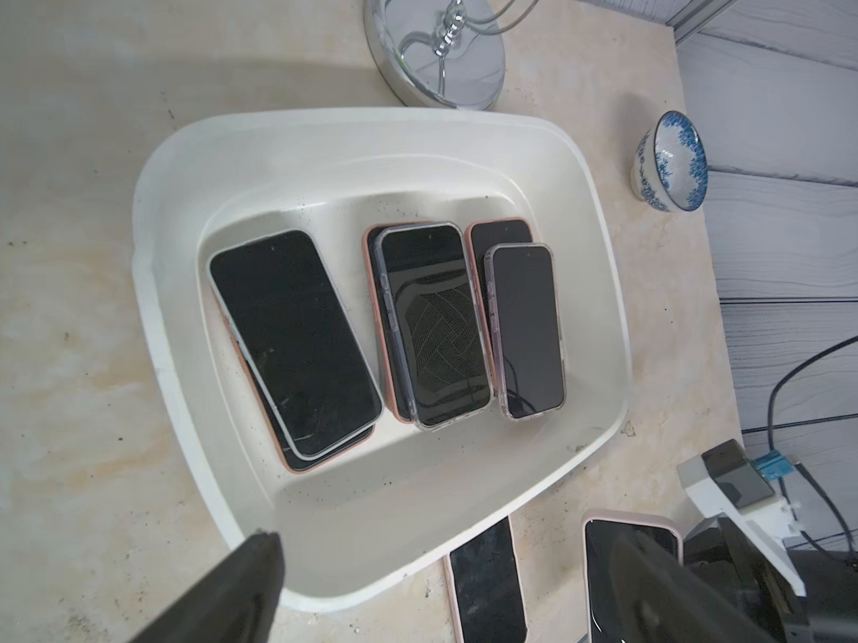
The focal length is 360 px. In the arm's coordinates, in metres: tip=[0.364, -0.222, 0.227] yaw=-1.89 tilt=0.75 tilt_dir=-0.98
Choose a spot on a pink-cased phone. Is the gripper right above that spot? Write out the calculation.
Pink-cased phone: pixel (450, 585)
Going straight down, the gripper lands at: (303, 435)
Offset right in the picture ~ 0.131 m
Offset up in the picture ~ -0.136 m
Picture right, in the arm's axes = (cos(yaw), sin(yaw)) = (cos(-1.89), sin(-1.89)) = (-0.314, -0.949)
Picture up, in the arm's axes = (-sin(yaw), cos(yaw)) = (0.949, -0.314)
Move = offset right * picture right + offset up * picture up = 0.131 * (-0.314, -0.949) + (-0.136) * (0.949, -0.314) = (-0.170, -0.082) m
New position = tip + move = (0.364, -0.222) + (-0.170, -0.082) = (0.194, -0.304) m
Distance to move = sqrt((-0.170)**2 + (-0.082)**2) = 0.189 m
Lined up (within 0.02 m)? 0.189 >= 0.02, so no
